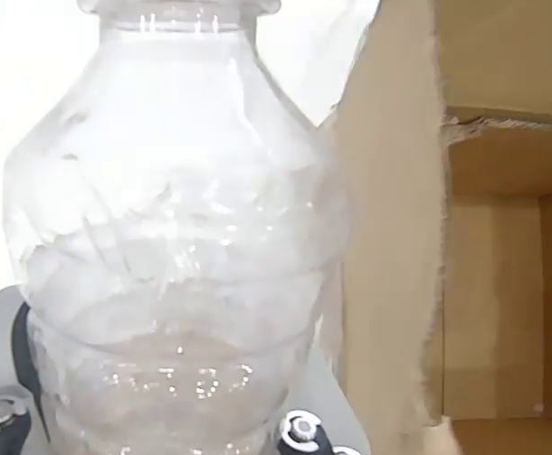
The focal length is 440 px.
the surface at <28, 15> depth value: 39.5 centimeters
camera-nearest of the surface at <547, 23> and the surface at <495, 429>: the surface at <547, 23>
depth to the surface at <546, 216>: 49.1 centimeters
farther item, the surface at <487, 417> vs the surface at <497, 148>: the surface at <487, 417>
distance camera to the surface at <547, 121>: 33.0 centimeters
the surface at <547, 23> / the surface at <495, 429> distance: 32.7 centimeters
